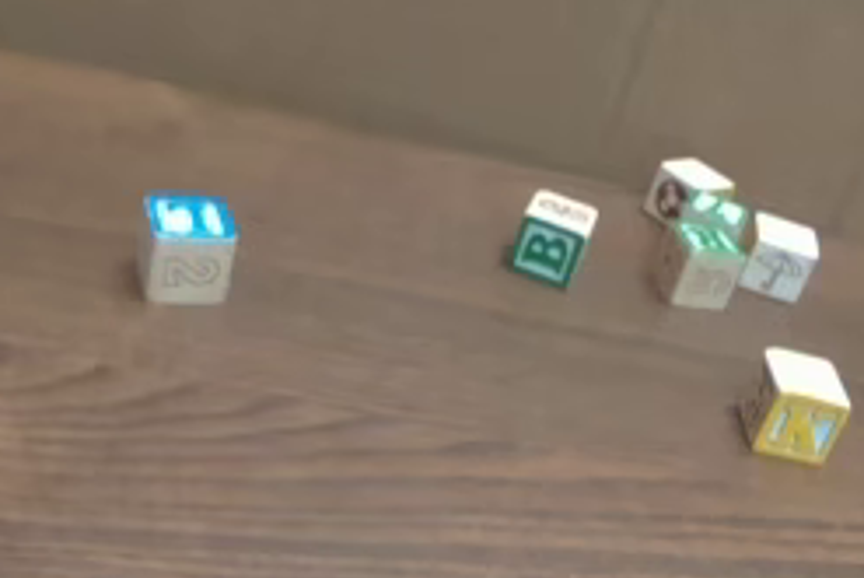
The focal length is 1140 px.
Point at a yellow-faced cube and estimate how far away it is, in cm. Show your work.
Position in the image: (799, 408)
Edges: (784, 456), (810, 354)
Span in the image = √((810 − 784)² + (456 − 354)²) = 105 px
Actual span ≈ 4.1 cm
Depth = focal length × actual span ÷ span in the image = 1140 × 4.1 ÷ 105 = 44.5 cm
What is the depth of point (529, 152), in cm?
63.5
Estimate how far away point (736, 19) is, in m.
0.598
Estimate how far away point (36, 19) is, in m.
0.601
